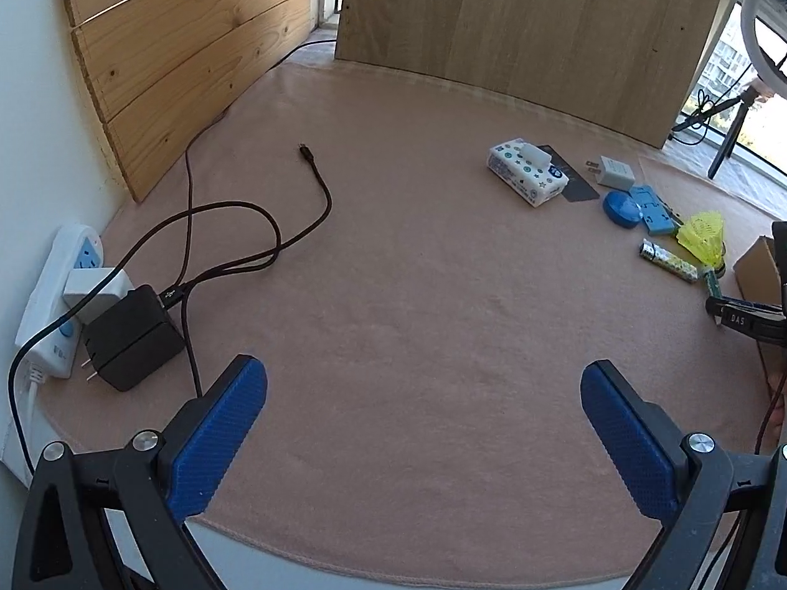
Horizontally speaking, is the tissue pack between the black charger block at <133, 337> and the left edge of the image?
No
With fake shallow focus locked on the nearest part of the scene, which of the black charger block at <133, 337> or the tissue pack would look softer?
The tissue pack
After rotating the picture a whole turn, is the black charger block at <133, 337> on the left or right of the tissue pack?
Left
With depth measured from the camera, does `depth(the tissue pack) > depth(the black charger block at <133, 337>)` hold?
Yes
